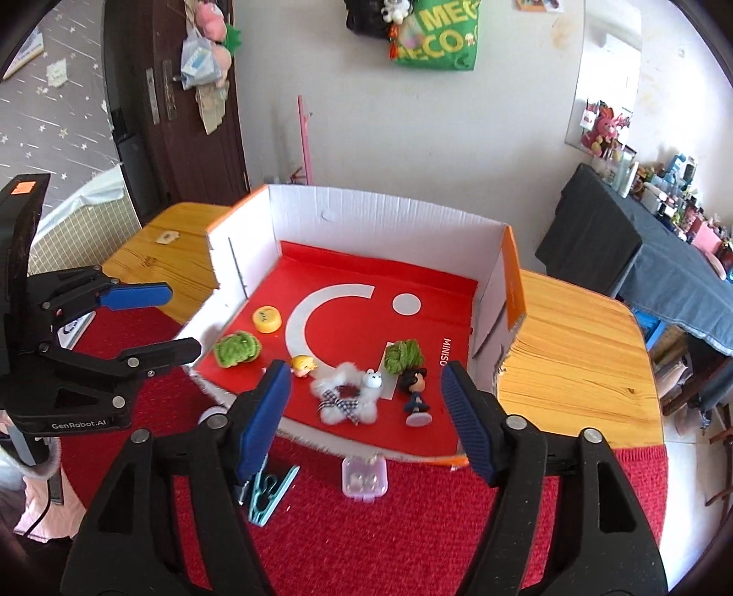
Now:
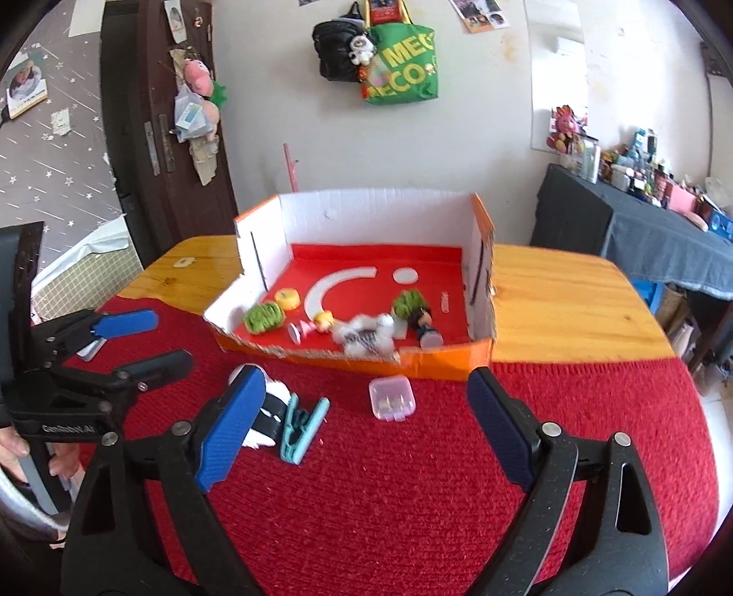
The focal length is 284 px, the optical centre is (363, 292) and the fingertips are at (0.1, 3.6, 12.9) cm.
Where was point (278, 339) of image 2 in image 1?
[251, 377]
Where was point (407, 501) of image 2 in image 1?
[362, 574]
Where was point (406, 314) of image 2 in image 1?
[398, 372]
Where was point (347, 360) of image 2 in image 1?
[321, 435]
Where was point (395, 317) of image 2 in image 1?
[384, 374]
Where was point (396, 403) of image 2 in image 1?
[368, 482]
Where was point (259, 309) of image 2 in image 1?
[230, 342]
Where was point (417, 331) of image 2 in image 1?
[406, 397]
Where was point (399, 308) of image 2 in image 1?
[390, 365]
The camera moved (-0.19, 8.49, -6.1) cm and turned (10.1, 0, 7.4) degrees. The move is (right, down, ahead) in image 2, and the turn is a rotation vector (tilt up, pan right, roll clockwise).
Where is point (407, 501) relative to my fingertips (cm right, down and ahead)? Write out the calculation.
Same point in image 1: (362, 574)
Lens distortion: too large to triangulate
Depth ≈ 15.2 cm
Right of the camera ≈ 2.9 cm
Down from the camera ≈ 14.2 cm
From the fingertips = (right, down, depth) - fingertips = (2.9, 14.2, 15.2) - (0.1, 3.6, 12.9) = (2.8, 10.6, 2.3) cm
Between the fingers? no
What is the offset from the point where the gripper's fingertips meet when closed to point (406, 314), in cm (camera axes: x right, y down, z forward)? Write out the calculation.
Same point in image 1: (398, 372)
Lens distortion: small
With the camera's turn undone = (398, 372) rotated by (-10.1, 0, -7.4) degrees = (414, 424)
Shift in y = 424 - 314 = 110 px
Pixels from centre = 424 - 292 = 132 px
Depth = (focal length · move down - pixels from centre · move ahead) / shift = (284 · 8.49 - 132 · (-6.1)) / 110 = (2411.16 - (-805.2)) / 110 = 3216.36 / 110 = 29.2 cm
Right of the camera = (x - centre x) · depth / focal length = (406 - 363) · 29.2 / 284 = 4.4 cm
Down from the camera = (y - centre y) · depth / focal length = (314 - 292) · 29.2 / 284 = 2.3 cm
From the fingertips = (right, down, depth) - fingertips = (4.4, 2.3, 29.2) - (0.1, 3.6, 12.9) = (4.3, -1.3, 16.3) cm
Between the fingers? no
